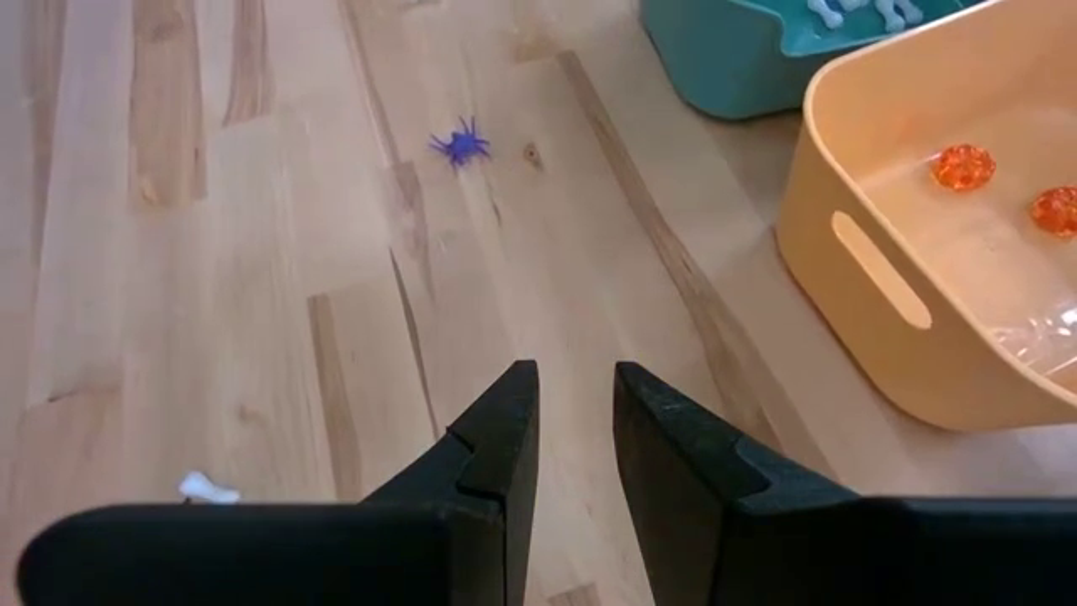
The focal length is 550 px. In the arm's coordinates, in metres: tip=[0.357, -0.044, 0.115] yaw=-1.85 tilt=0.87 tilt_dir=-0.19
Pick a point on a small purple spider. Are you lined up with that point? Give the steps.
Small purple spider: at (458, 143)
Spot straight below the gripper: (592, 496)
Error right in the image ≈ -0.064 m
Error up in the image ≈ 0.180 m
Image right, in the arm's axes = (cos(yaw), sin(yaw)) = (cos(-1.85), sin(-1.85)) = (-0.276, -0.961)
Image up, in the arm's axes = (-sin(yaw), cos(yaw)) = (0.961, -0.276)
Move = error right × image right + error up × image up = -0.064 × (-0.276, -0.961) + 0.180 × (0.961, -0.276) = (0.191, 0.012) m
Goal = tip + move = (0.357, -0.044) + (0.191, 0.012) = (0.548, -0.032) m
Distance to move = √(0.191² + 0.012²) = 0.191 m
Lined up (within 0.02 m)? 0.191 ≥ 0.02, so no
